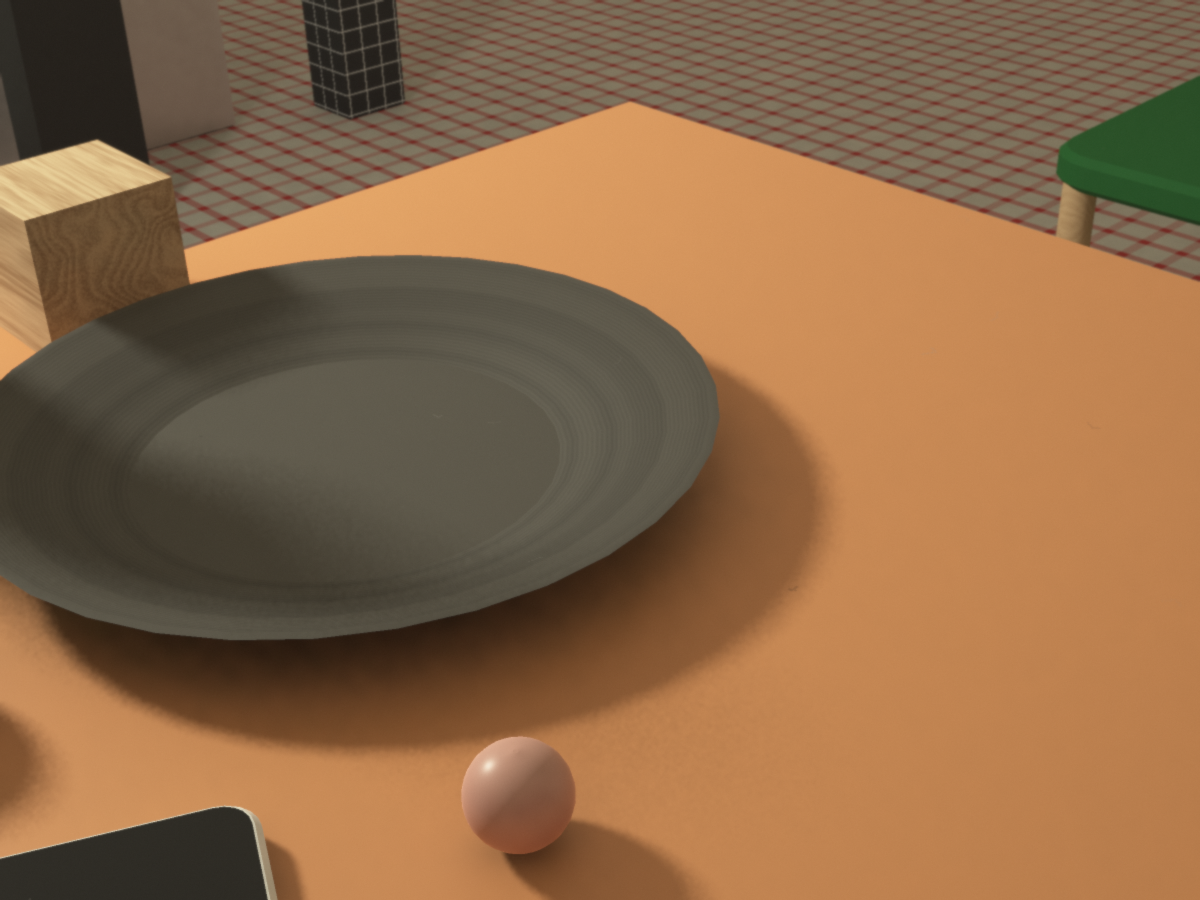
Determine whether the block at x=83, y=239 or the ball at x=518, y=795 is closer to the camera.
ball
Measure how much further back the spot at x=446, y=132 is relative to the spot at x=519, y=701. [mm]
2304
Who is nearer to the camera, the spot at x=542, y=683 or the spot at x=1177, y=451?
spot at x=542, y=683
I'd like to know the distance between the ball at x=518, y=795 and the spot at x=1177, y=451. [mm]
269
Depth of the plate at x=343, y=446 from the viewer? [mm]
517
Estimate how far from the lens the spot at x=123, y=320 is. [mm]
564
